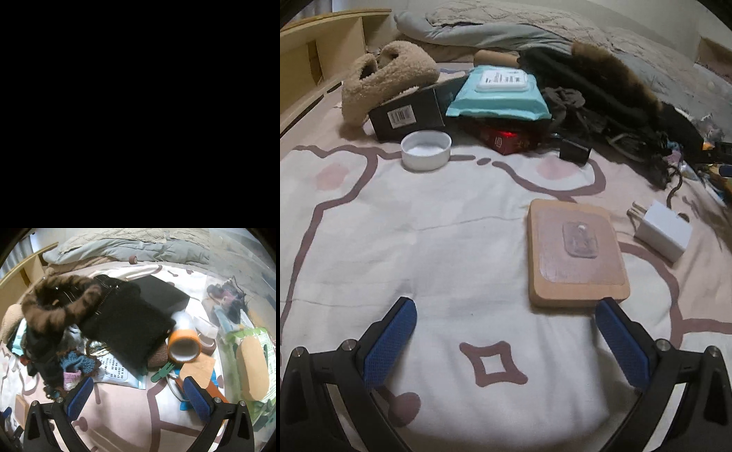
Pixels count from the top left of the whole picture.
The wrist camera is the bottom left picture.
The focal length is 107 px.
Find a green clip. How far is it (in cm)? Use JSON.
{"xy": [163, 370], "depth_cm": 13.6}
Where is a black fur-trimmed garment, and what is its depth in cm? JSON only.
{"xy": [107, 314], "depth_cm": 14.0}
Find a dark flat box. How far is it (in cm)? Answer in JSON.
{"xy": [162, 293], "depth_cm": 17.9}
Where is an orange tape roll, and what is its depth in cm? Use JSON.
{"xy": [184, 346], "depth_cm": 13.1}
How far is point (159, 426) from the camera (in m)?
0.11
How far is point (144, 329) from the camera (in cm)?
12.9
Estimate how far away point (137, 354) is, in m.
0.12
